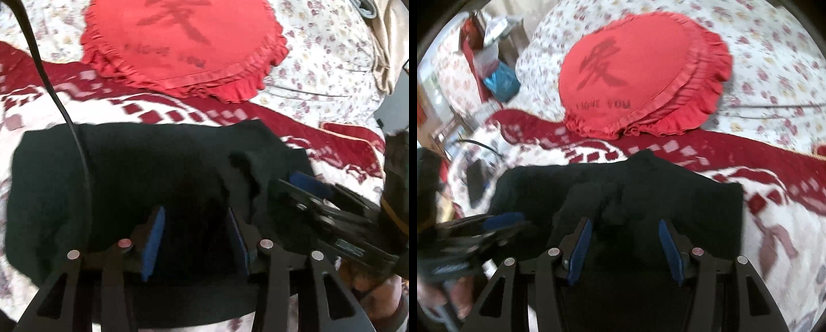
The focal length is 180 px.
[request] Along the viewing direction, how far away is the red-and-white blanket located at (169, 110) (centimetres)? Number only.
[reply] 22.4
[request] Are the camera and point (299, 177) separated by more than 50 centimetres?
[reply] No
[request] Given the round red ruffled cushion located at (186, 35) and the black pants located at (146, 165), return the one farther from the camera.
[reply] round red ruffled cushion
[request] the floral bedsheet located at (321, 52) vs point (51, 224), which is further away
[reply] floral bedsheet located at (321, 52)
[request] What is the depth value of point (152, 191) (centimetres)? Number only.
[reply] 12.6
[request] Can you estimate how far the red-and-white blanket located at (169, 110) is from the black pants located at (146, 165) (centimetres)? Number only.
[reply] 11.9
